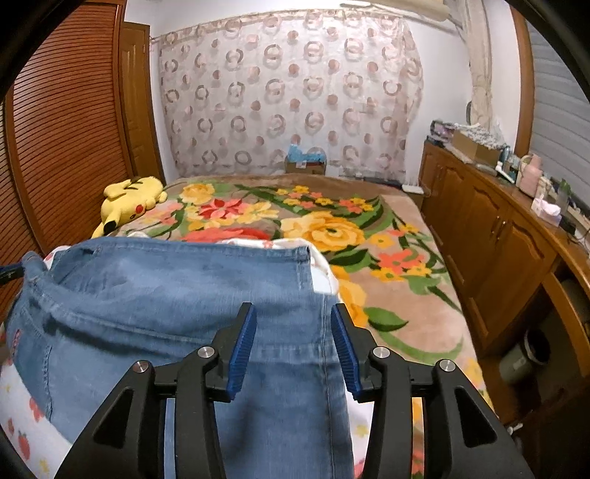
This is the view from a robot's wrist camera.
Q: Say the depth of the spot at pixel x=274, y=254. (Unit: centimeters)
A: About 30.7 centimeters
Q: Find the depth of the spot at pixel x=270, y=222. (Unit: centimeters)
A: About 91.7 centimeters
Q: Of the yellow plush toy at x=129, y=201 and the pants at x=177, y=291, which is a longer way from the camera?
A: The yellow plush toy
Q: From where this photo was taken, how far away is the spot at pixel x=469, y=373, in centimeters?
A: About 38.2 centimeters
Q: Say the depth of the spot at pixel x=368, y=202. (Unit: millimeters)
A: About 1070 millimeters
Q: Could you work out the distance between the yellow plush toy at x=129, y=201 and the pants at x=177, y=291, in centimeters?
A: About 99.3 centimeters
